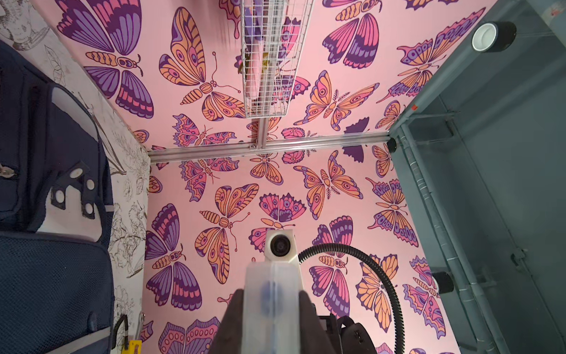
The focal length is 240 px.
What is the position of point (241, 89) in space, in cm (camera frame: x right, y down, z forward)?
(-12.1, -23.2, 66.2)

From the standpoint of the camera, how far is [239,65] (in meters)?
0.587

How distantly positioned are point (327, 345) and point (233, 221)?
0.792 m

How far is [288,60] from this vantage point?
21.98 inches

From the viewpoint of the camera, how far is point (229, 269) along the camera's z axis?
0.776 metres

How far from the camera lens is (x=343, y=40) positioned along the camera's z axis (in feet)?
1.915

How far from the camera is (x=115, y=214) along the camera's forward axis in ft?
1.821

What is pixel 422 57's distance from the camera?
688 millimetres

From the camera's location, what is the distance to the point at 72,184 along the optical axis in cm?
29.1

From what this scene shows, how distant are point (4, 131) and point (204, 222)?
62.8 centimetres

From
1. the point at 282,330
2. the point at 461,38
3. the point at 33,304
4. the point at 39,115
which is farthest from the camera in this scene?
the point at 461,38

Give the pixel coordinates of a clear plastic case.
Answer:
[270,310]

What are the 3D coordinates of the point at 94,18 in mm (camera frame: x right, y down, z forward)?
(-352, -277, 417)

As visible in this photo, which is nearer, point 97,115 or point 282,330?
point 282,330

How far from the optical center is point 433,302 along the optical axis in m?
0.840

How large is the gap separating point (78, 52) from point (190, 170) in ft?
1.546

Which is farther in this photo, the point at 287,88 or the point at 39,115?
the point at 287,88

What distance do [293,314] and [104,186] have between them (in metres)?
0.455
